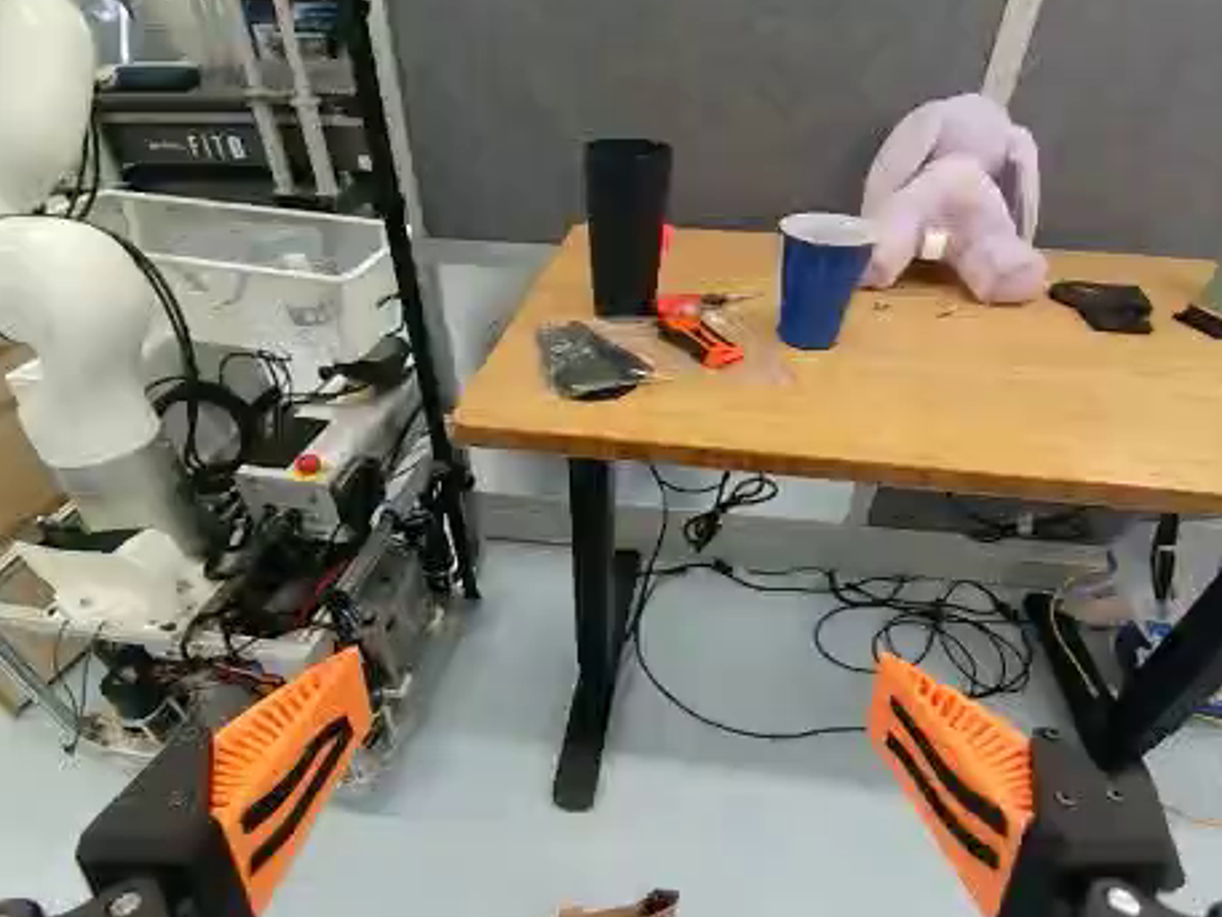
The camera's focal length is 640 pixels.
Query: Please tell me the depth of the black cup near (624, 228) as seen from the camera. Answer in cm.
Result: It's roughly 67.7 centimetres from the lens.
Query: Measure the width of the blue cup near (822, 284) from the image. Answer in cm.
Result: About 7.5 centimetres.
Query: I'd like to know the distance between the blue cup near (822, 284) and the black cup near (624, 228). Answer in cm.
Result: Looks like 21.7 centimetres.
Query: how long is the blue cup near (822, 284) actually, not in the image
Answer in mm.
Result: 131 millimetres, roughly.
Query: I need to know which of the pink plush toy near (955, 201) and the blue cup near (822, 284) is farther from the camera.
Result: The pink plush toy lies farther out.
